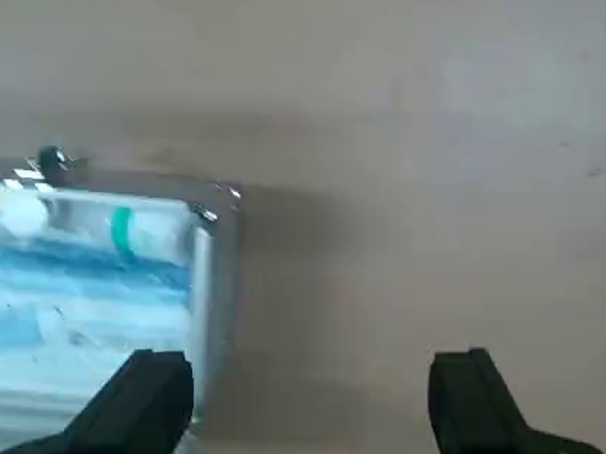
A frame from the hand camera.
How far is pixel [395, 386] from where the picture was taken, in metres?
~0.527 metres
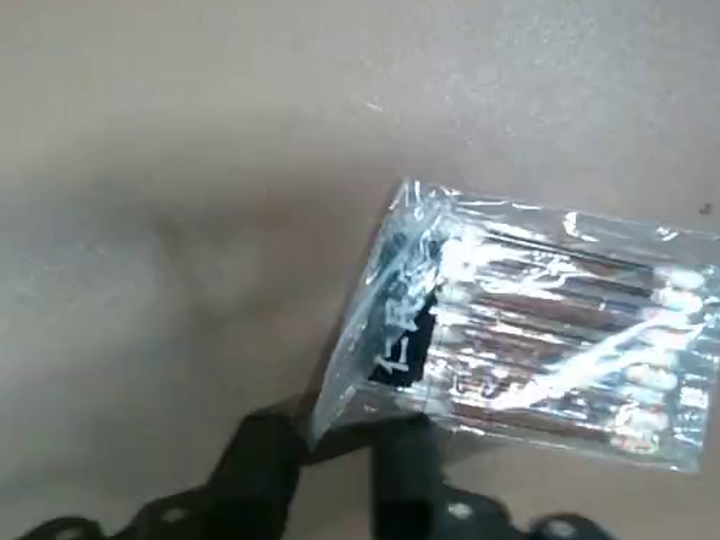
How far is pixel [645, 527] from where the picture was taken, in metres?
~0.176 metres
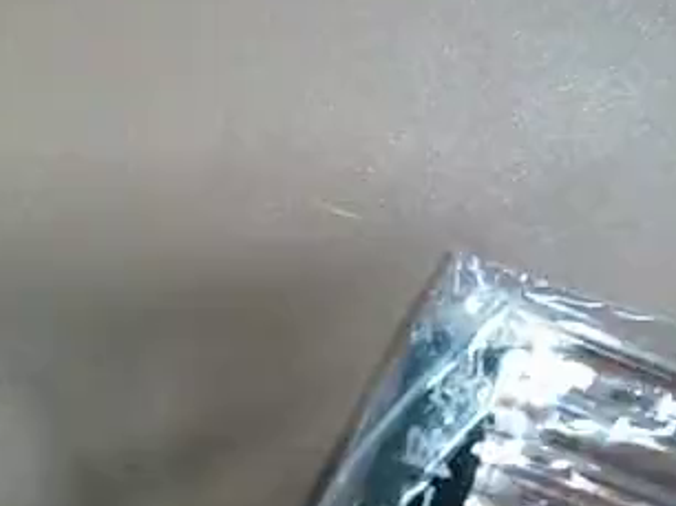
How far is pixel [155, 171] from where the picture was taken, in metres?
~0.161 metres
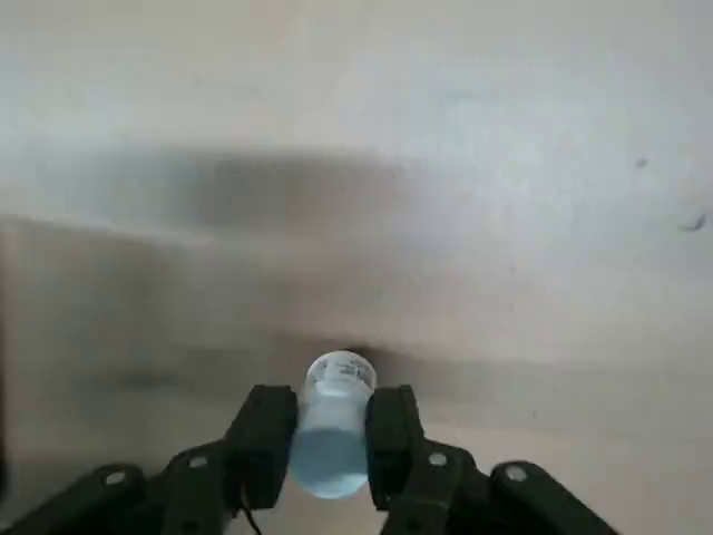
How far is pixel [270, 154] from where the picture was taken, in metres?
~0.185 metres
